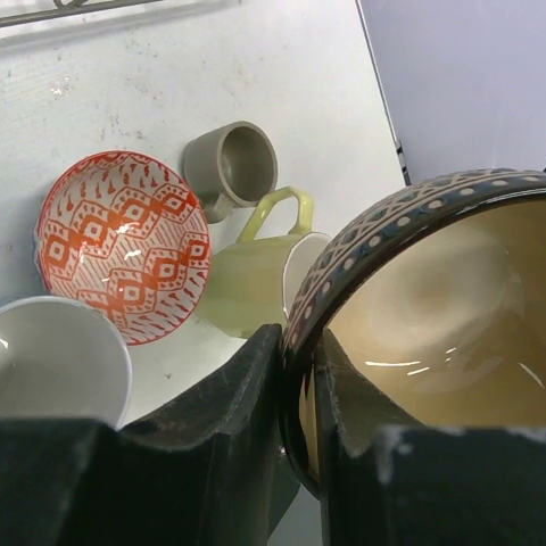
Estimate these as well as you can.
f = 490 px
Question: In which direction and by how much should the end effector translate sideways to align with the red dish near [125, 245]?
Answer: 5.1 in left.

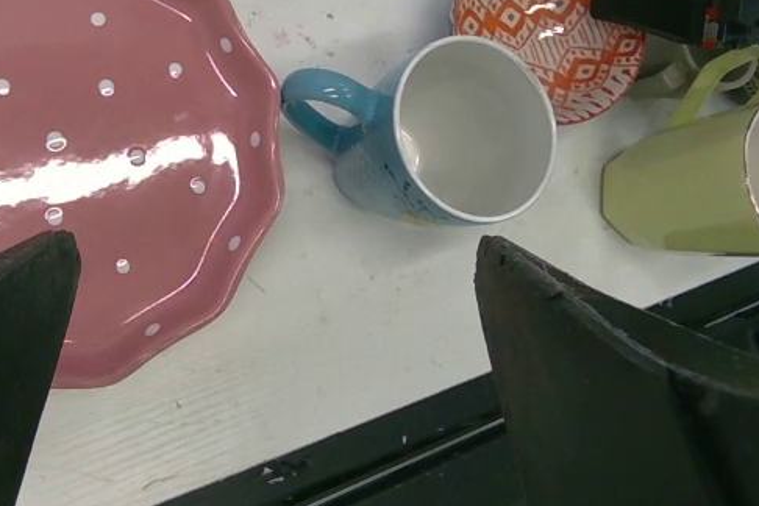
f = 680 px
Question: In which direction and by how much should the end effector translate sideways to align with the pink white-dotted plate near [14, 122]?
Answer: 4.5 in left.

